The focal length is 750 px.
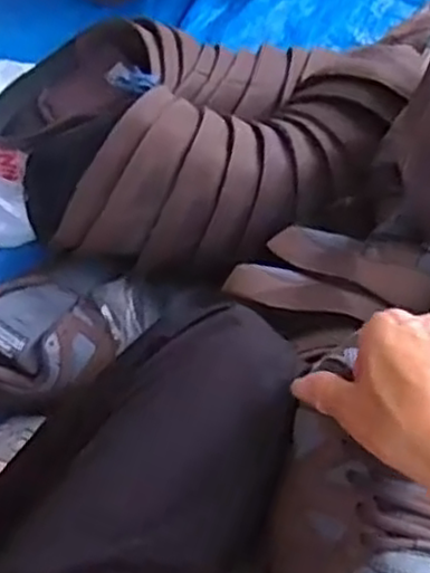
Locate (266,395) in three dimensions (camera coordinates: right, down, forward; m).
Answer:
(0.029, 0.064, 0.433)

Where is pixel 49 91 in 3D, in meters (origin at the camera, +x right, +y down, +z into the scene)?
(-0.196, -0.229, 0.889)

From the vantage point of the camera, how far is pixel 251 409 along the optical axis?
429 millimetres

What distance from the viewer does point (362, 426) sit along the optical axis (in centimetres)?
33.3

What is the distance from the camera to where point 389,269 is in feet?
1.970

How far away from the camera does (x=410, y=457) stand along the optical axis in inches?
11.92

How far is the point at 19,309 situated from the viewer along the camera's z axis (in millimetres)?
751

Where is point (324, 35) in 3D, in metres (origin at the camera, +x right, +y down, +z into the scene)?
(0.148, -0.343, 1.063)

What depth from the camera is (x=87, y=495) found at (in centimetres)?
40.6

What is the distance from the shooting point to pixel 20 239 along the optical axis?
2.800 ft

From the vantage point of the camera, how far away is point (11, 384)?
71.1 cm

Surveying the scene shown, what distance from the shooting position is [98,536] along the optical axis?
384 mm
